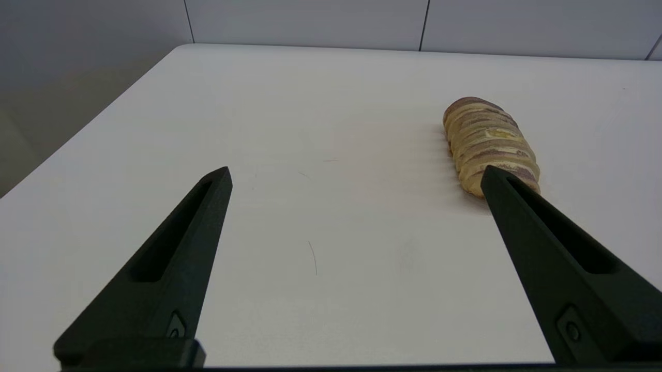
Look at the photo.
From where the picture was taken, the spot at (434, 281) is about 23.5 centimetres away.
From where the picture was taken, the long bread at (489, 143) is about 29.3 centimetres away.
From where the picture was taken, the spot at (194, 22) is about 56.4 centimetres away.
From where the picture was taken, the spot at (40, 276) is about 22.9 centimetres away.
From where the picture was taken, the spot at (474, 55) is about 59.0 centimetres away.
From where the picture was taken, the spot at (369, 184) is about 31.3 centimetres away.
